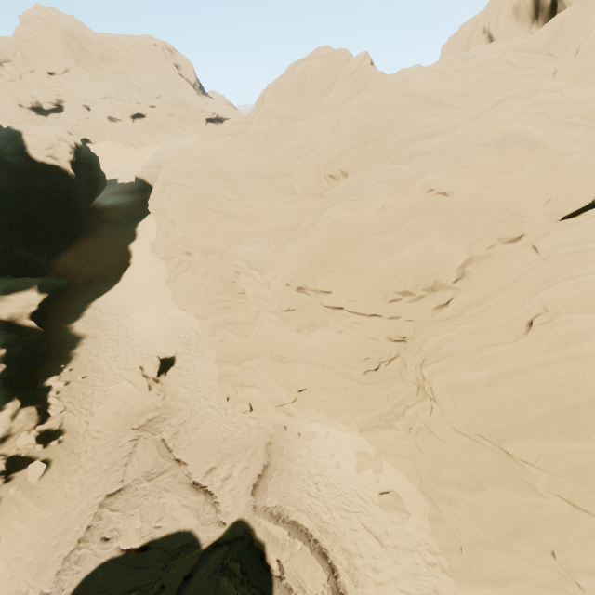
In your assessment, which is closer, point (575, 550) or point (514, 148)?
point (575, 550)

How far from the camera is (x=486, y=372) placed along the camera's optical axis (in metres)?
8.42

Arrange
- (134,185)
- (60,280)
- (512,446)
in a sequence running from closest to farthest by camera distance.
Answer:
(512,446) → (60,280) → (134,185)

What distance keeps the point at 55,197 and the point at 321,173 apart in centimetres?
2973

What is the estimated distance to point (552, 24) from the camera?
19453mm

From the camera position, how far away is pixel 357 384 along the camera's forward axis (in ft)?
48.1

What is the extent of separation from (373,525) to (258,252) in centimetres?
1450

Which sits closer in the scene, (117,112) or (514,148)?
(514,148)

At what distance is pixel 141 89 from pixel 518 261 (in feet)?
253

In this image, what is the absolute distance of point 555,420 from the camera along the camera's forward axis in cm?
668

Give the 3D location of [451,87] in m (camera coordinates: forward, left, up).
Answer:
(18.48, -9.56, 13.03)

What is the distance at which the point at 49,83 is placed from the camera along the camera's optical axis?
60.6 metres

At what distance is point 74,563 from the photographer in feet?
38.2

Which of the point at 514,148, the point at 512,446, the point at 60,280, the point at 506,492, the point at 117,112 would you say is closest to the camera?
the point at 512,446

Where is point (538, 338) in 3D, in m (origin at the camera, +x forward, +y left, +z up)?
(7.70, -6.24, -1.07)

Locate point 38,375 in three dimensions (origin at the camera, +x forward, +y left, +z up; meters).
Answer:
(19.47, 16.94, -5.08)

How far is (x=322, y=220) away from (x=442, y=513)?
1218 cm

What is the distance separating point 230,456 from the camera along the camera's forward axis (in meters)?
14.5

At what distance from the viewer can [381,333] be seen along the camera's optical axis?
1335 centimetres

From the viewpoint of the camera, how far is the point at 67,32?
60.9 metres

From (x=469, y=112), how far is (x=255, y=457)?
1994 cm

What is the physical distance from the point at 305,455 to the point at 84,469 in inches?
427

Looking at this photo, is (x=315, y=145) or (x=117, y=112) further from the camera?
(x=117, y=112)
